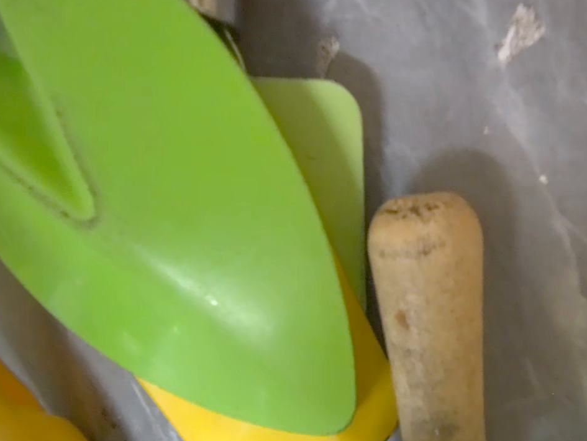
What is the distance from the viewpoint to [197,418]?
0.11 metres

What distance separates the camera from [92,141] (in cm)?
9.0

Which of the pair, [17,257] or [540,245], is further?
[17,257]

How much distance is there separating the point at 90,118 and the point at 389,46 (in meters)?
0.06

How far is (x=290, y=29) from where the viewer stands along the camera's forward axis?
0.11 m

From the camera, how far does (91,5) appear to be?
0.09 metres

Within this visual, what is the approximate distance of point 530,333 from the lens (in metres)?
0.08

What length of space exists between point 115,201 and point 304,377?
0.05 metres

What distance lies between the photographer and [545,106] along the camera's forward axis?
7.8 centimetres

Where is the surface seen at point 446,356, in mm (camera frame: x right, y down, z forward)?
(28, 23, 72)

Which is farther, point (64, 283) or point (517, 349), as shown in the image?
point (64, 283)

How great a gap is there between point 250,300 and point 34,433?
87mm

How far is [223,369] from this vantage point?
9.5 centimetres

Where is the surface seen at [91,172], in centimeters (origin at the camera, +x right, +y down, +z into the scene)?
(-3.4, -0.7, 9.0)

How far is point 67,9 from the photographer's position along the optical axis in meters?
0.09

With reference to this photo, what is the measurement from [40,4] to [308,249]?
60 mm

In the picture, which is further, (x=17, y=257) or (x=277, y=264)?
(x=17, y=257)

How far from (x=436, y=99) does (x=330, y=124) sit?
0.078 feet

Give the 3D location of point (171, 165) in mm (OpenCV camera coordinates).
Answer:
(-20, -9, 87)

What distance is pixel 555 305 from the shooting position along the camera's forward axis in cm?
7.8

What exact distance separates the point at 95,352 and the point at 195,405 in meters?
0.05
